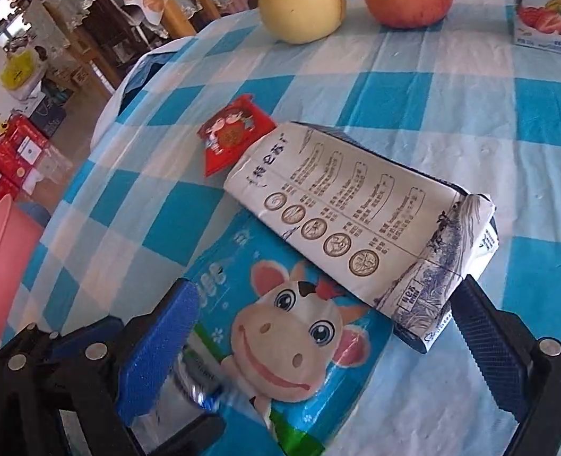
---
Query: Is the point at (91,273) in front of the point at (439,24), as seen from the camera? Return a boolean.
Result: False
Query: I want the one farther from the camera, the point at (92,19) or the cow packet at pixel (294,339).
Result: point at (92,19)
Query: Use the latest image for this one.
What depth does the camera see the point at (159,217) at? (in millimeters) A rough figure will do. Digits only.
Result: 231
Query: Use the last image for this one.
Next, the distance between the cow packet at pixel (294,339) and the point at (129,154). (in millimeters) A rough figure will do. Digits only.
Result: 272
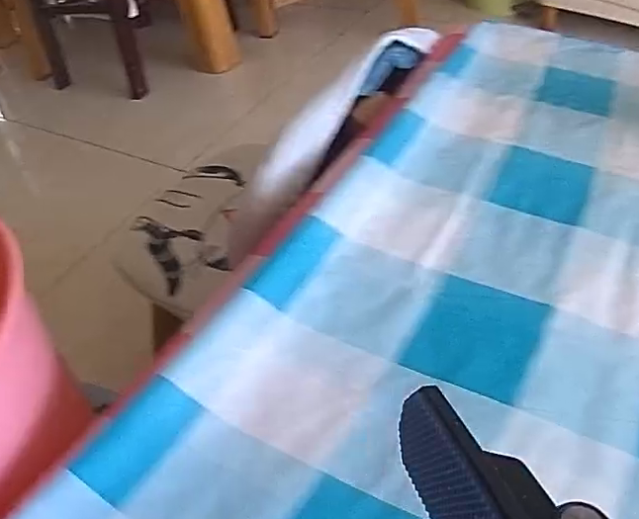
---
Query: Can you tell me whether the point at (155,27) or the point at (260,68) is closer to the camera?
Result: point at (260,68)
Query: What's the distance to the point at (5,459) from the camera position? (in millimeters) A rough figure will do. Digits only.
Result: 227
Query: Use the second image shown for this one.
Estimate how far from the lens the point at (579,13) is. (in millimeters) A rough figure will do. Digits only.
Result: 1381
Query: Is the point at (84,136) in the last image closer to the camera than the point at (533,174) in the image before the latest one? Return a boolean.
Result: False
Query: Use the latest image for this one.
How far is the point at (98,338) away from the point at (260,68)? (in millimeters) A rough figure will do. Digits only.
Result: 828
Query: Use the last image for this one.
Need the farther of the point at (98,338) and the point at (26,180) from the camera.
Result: point at (26,180)
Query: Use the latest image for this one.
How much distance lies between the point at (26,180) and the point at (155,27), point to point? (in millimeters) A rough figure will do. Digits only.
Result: 733
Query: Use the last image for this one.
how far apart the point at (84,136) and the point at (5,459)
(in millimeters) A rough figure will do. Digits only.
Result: 1252
